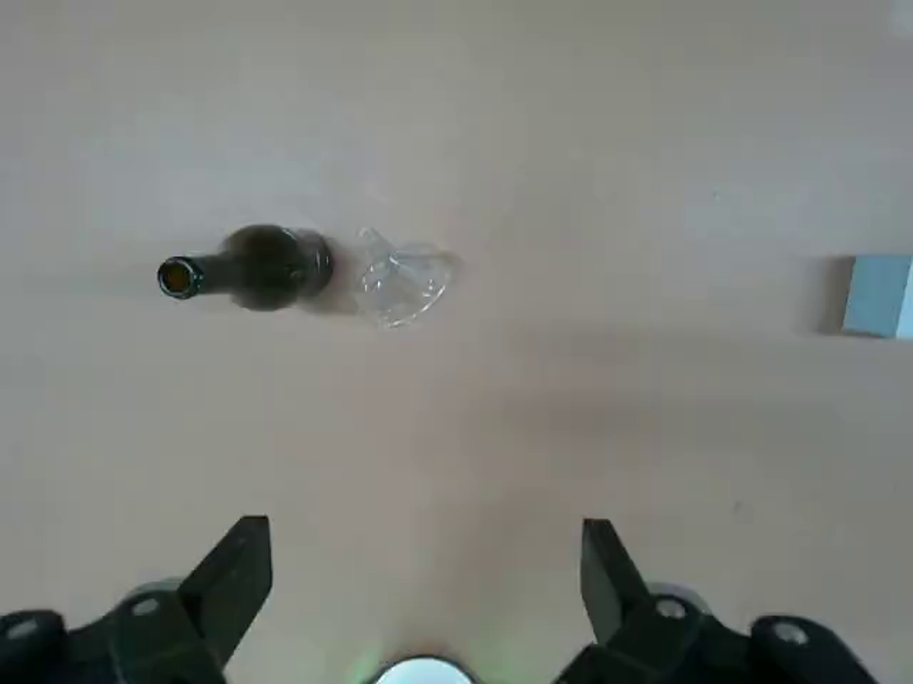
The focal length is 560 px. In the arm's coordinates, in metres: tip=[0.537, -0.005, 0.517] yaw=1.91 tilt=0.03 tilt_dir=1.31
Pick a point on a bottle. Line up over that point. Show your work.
Bottle: at (271, 267)
Where the gripper would land: (449, 330)
Error right in the picture ≈ -0.157 m
Error up in the picture ≈ 0.077 m
Picture right, in the arm's axes = (cos(yaw), sin(yaw)) = (cos(1.91), sin(1.91)) = (-0.333, 0.943)
Picture up, in the arm's axes = (-sin(yaw), cos(yaw)) = (-0.943, -0.333)
Move = error right · picture right + error up · picture up = -0.157 · (-0.333, 0.943) + 0.077 · (-0.943, -0.333) = (-0.020, -0.174) m
New position = tip + move = (0.537, -0.005) + (-0.020, -0.174) = (0.517, -0.179) m
Length of the move = √((-0.020)² + (-0.174)²) = 0.175 m
Lined up to begin with (within 0.02 m)? 0.175 ≥ 0.02, so no
